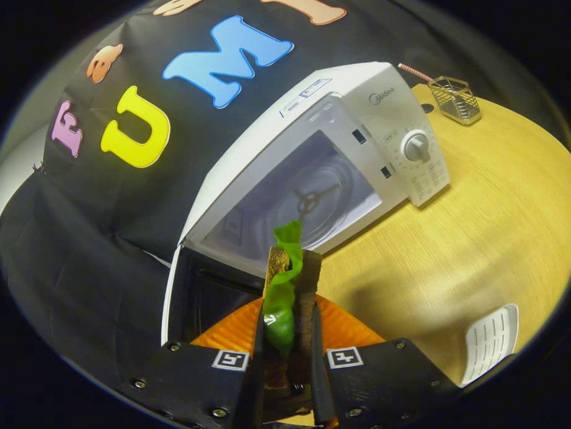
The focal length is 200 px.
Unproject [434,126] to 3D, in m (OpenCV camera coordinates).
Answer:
(0.339, -0.235, 0.328)

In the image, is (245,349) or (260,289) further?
(260,289)

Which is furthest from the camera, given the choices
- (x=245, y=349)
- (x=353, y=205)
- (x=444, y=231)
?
(x=353, y=205)

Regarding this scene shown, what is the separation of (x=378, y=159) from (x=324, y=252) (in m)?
0.22

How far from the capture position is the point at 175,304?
177 mm

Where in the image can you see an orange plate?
(345,329)

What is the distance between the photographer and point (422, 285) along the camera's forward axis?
0.22 m

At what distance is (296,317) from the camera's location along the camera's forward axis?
0.356 feet

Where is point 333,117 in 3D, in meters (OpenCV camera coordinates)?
(0.052, -0.123, 0.195)

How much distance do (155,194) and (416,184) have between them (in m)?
0.81

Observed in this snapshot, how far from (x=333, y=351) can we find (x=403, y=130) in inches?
9.14

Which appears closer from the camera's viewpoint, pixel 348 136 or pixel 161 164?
pixel 348 136

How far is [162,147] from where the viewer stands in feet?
1.85

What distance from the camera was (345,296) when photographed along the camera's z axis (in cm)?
29.8

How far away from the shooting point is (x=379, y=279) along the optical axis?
0.896 feet

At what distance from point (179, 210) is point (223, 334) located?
29.94 inches

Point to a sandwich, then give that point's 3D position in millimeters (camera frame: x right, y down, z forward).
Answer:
(289, 298), at (2, 57, 112)

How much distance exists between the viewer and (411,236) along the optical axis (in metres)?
0.27

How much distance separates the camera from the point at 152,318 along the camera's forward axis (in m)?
0.64
